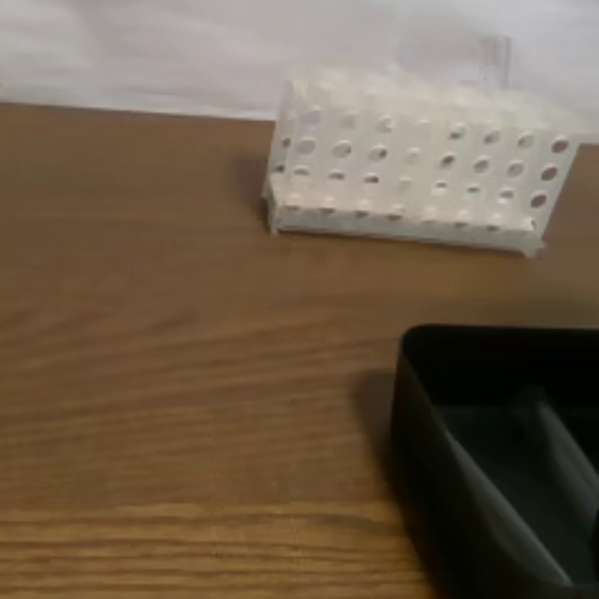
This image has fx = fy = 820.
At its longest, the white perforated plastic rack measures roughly 18 centimetres.
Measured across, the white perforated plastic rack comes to 10 centimetres.
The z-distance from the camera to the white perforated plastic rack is 49 centimetres.
